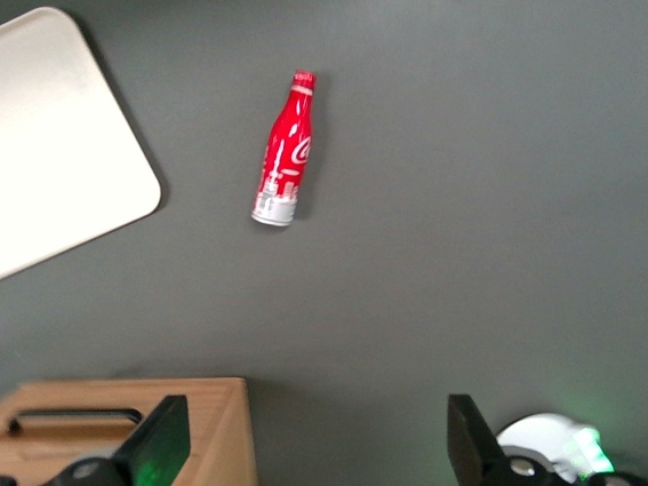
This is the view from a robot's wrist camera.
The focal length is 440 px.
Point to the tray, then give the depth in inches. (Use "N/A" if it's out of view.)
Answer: [39, 137], 22.8 in
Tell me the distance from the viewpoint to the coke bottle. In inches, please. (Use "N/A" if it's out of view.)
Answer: 20.7 in
